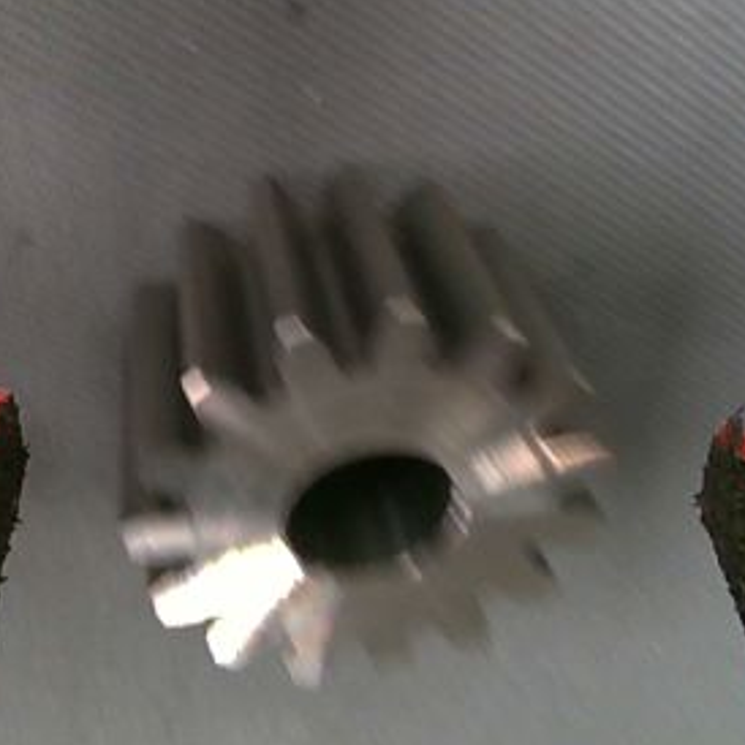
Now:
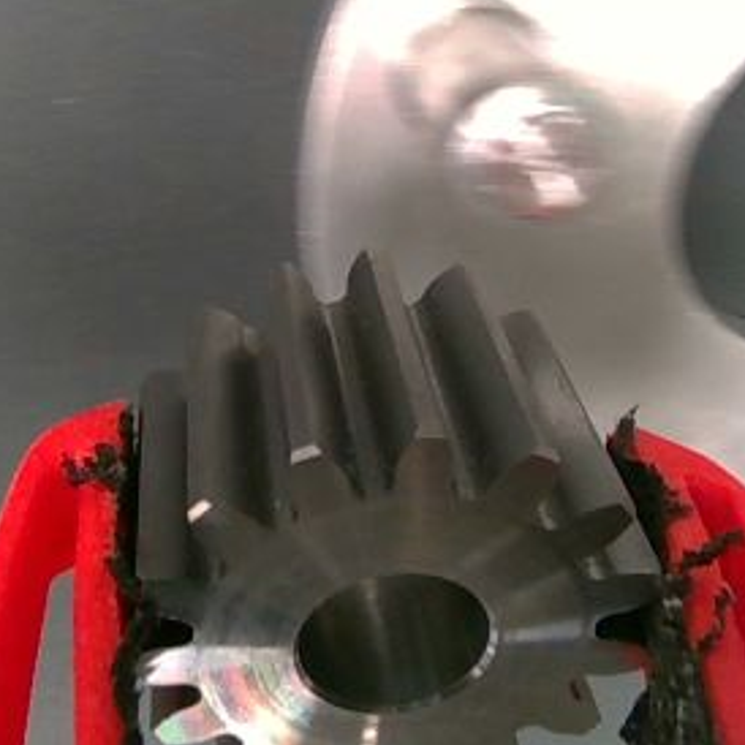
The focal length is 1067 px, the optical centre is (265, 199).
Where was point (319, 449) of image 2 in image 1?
on the gripper
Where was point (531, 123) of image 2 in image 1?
out of view
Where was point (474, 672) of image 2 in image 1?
on the gripper
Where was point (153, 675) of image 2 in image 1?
on the gripper
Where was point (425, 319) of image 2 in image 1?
on the gripper
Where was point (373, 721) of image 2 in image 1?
moved
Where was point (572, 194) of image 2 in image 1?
out of view
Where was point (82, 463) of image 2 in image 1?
on the gripper
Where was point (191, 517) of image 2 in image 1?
on the gripper
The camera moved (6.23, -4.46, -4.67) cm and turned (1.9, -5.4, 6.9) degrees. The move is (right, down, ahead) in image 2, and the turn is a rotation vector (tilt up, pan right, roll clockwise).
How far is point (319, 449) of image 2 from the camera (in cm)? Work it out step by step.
Match in image 1: it moves with the camera, so can't triangulate
Depth ~ 7.4 cm
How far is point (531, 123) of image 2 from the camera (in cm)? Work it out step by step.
Match in image 1: out of view, so can't triangulate
Depth ~ 12.6 cm
